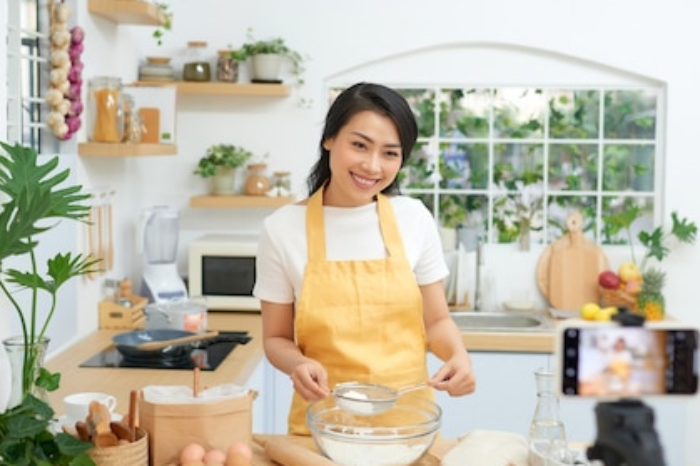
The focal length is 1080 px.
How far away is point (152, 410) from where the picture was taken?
205 centimetres

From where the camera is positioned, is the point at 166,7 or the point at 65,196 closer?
the point at 65,196

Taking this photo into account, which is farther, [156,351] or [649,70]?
[649,70]

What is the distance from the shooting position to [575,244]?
480cm

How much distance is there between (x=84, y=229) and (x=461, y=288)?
67.2 inches

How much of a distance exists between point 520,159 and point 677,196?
2.38 feet

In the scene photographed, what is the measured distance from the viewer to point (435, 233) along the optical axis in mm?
2605

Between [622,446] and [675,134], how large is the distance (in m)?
3.80

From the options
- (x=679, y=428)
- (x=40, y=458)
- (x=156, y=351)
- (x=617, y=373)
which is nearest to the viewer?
(x=617, y=373)

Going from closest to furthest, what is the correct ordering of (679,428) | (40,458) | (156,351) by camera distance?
(40,458) < (156,351) < (679,428)

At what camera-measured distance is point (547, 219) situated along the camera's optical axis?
4.97 meters

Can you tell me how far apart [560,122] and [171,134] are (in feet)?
5.92

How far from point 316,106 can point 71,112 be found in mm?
1358

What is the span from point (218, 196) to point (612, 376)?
358 cm

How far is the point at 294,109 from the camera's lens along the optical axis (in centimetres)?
480

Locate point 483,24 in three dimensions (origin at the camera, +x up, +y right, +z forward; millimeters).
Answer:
(914, 585, 4705)

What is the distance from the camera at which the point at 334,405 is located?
2264 mm

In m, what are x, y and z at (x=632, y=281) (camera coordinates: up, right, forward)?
(-0.21, 1.21, 4.59)

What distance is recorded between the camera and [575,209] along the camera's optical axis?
497 cm

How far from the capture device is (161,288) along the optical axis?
14.2 feet

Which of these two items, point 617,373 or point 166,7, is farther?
point 166,7

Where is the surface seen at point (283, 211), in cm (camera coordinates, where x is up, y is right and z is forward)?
(5, -16, 251)

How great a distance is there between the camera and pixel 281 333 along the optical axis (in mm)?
2525
